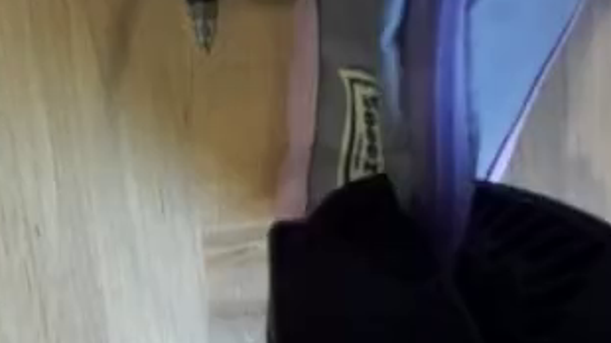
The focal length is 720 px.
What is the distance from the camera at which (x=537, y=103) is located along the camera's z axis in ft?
0.86

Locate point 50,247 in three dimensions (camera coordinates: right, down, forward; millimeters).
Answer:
(-109, 32, 300)

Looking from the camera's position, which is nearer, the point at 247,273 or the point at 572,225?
the point at 572,225

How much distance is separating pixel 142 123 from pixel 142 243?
0.165ft

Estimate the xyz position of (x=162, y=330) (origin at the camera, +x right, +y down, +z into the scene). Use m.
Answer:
(-0.060, 0.067, 0.301)

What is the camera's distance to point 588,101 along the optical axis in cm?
26.1

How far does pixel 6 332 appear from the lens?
0.31m

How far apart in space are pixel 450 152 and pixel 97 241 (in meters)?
0.18

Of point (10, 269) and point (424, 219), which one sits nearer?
point (424, 219)

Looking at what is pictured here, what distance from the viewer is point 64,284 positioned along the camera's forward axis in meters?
0.30

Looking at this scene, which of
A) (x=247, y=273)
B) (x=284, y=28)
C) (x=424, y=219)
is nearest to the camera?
(x=424, y=219)

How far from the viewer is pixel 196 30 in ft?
0.90

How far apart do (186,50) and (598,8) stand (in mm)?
149

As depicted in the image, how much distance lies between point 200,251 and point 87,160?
59 millimetres

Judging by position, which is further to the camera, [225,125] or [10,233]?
[10,233]

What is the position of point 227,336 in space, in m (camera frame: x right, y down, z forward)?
(-0.032, 0.068, 0.297)

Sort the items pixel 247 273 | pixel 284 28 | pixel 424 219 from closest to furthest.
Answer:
pixel 424 219 < pixel 284 28 < pixel 247 273

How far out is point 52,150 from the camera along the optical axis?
0.29 metres

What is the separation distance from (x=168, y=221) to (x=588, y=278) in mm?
177

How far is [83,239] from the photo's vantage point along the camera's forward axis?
0.975 ft

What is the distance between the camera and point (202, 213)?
288 millimetres

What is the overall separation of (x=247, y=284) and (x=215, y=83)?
8.2cm

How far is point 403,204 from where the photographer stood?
0.17m
